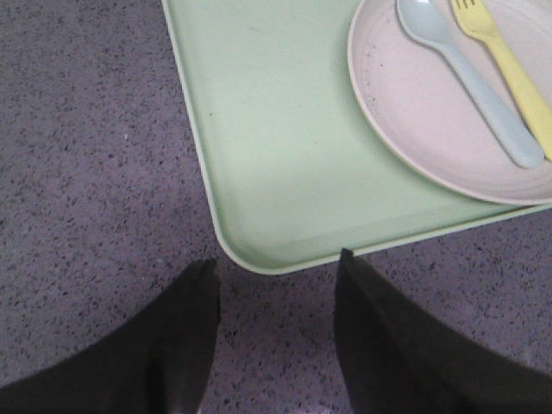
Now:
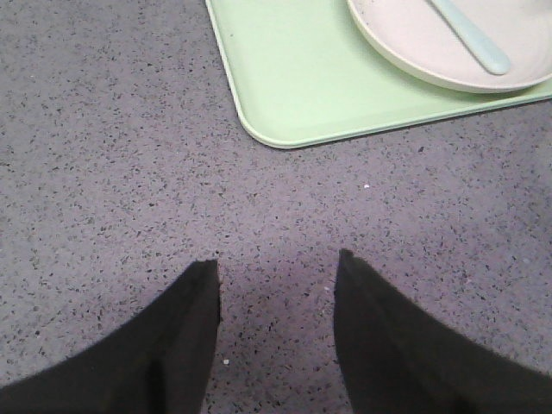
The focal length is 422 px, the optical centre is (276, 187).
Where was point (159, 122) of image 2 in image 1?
[122, 240]
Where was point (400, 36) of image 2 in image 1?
[411, 114]
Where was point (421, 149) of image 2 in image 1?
[432, 266]
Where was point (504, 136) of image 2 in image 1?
[529, 246]
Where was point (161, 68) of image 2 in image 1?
[126, 163]
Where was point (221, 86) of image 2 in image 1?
[197, 186]
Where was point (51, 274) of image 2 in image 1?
out of view
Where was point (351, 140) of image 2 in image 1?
hidden
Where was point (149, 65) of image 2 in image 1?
[111, 159]
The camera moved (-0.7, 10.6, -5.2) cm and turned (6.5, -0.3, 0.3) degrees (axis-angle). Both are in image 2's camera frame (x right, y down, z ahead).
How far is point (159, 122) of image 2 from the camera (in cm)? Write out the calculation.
In image 1: (122, 240)
Lens distortion: small
With the camera's turn undone = (122, 240) rotated by (-6.5, 0.3, -0.3) degrees = (122, 290)
Parallax in y = 290 - 122 = 168 px
Pixels from centre = 290 - 187 = 103 px
Depth = (focal length * move down - pixels from centre * move ahead) / parallax = (422 * 10.6 - 103 * (-5.2)) / 168 = (4473.2 - (-535.6)) / 168 = 5008.8 / 168 = 29.8 cm
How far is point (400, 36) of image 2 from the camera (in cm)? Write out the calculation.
In image 1: (411, 114)
Lens distortion: small
With the camera's turn undone = (411, 114) rotated by (-6.5, 0.3, -0.3) degrees = (411, 162)
Parallax in y = 162 - 36 = 126 px
Pixels from centre = 162 - 187 = -25 px
Depth = (focal length * move down - pixels from centre * move ahead) / parallax = (422 * 10.6 - (-25) * (-5.2)) / 126 = (4473.2 - 130) / 126 = 4343.2 / 126 = 34.5 cm
